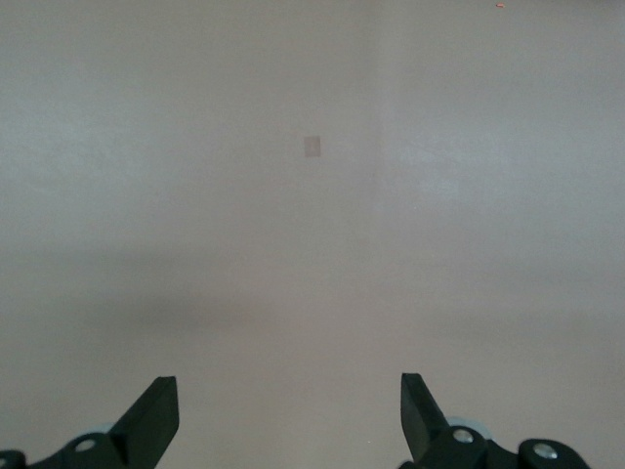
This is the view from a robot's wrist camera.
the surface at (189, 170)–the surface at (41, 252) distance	250mm
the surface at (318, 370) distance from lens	589mm
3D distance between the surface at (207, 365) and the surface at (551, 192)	591mm
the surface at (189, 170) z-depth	548mm
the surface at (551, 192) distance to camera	577mm
